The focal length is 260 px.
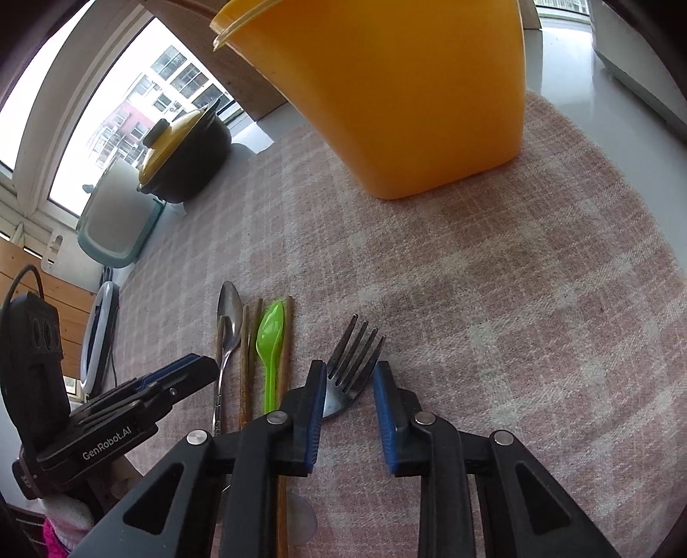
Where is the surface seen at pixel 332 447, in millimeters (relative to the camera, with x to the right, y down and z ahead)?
(-7, 78, 124)

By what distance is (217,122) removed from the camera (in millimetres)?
280

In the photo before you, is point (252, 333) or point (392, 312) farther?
point (252, 333)

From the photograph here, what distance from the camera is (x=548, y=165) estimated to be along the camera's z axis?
0.380 feet

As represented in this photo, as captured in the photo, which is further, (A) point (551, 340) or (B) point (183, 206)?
(B) point (183, 206)

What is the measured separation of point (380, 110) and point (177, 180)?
32.1 cm

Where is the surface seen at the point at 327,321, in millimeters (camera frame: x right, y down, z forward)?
(-11, 13, 151)

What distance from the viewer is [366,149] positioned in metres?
0.117

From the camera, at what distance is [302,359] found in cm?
14.9

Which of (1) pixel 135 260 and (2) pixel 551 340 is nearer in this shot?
(2) pixel 551 340

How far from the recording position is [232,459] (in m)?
0.059

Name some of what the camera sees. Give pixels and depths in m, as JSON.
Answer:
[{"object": "fork", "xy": [349, 365], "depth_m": 0.134}]

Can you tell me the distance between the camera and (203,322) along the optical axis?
206 mm

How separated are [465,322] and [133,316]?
16.56 inches

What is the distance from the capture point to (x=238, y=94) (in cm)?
28.4

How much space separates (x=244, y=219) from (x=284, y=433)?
0.208 m

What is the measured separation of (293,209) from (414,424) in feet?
0.583

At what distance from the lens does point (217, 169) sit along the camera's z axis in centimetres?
31.6
